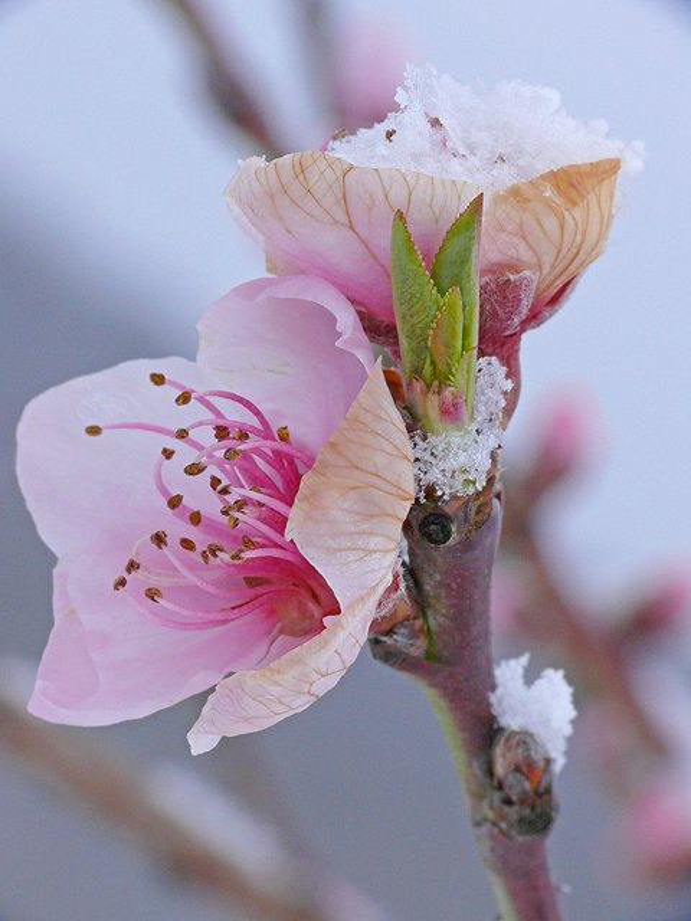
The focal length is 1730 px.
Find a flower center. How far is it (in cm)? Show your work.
Location: (225, 523)
Edges: (196, 390), (262, 658)
Apparent span = sqrt((262 - 196)**2 + (658 - 390)**2) = 276 px
Physical span ~ 1.9 cm
Depth = focal length * physical span / apparent span = 1730 * 1.9 / 276 = 11.9 cm
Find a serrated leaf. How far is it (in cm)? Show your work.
Location: (467, 282)
Edges: (467, 207), (470, 415)
Apparent span = sqrt((470 - 467)**2 + (415 - 207)**2) = 208 px
Physical span ~ 1.2 cm
Depth = focal length * physical span / apparent span = 1730 * 1.2 / 208 = 10.0 cm
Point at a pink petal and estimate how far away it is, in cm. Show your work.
Location: (341, 554)
Edges: (206, 750), (379, 367)
Apparent span = sqrt((379 - 206)**2 + (750 - 367)**2) = 420 px
Physical span ~ 2.5 cm
Depth = focal length * physical span / apparent span = 1730 * 2.5 / 420 = 10.3 cm
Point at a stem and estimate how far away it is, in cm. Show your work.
Location: (468, 695)
Edges: (429, 505), (524, 920)
Apparent span = sqrt((524 - 429)**2 + (920 - 505)**2) = 426 px
Physical span ~ 2.8 cm
Depth = focal length * physical span / apparent span = 1730 * 2.8 / 426 = 11.4 cm
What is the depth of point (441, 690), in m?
0.12
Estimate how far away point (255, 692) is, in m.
0.10
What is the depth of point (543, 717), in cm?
11.8
